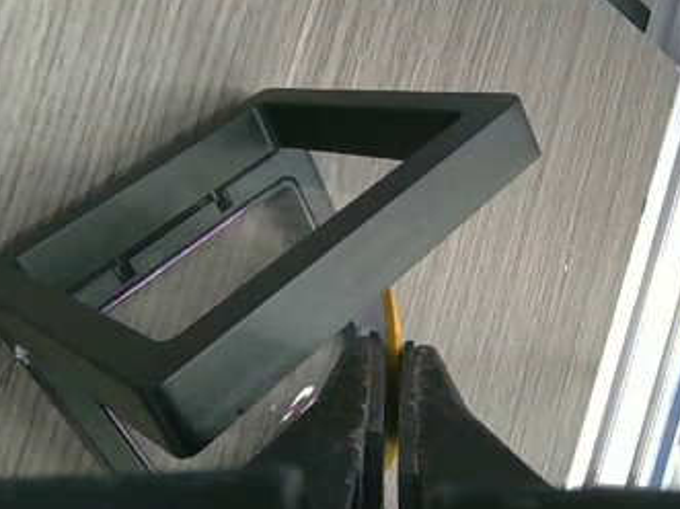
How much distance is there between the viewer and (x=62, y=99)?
15.2 cm

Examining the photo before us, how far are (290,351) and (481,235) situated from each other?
0.14 m

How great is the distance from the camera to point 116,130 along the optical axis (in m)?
0.16

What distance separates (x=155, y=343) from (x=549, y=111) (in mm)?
174

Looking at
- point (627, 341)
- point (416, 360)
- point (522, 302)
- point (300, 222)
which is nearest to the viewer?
point (416, 360)

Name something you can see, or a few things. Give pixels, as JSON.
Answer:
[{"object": "brooch", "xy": [395, 323]}]

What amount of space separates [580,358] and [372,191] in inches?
7.17

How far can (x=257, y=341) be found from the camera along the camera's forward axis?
3.71 inches

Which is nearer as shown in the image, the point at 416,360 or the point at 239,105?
the point at 416,360

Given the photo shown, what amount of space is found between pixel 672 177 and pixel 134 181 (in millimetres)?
210

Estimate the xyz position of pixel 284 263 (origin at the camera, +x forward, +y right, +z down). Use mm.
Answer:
(101, -7, 1)

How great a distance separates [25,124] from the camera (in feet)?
0.49

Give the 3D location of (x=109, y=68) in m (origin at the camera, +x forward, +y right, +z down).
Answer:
(0.156, -0.043, -0.035)

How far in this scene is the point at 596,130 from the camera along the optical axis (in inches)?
10.00

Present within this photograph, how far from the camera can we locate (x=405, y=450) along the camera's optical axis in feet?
0.31

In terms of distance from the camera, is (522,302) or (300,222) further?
(522,302)

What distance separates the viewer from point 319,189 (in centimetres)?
17.9

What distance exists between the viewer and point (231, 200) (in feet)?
0.54
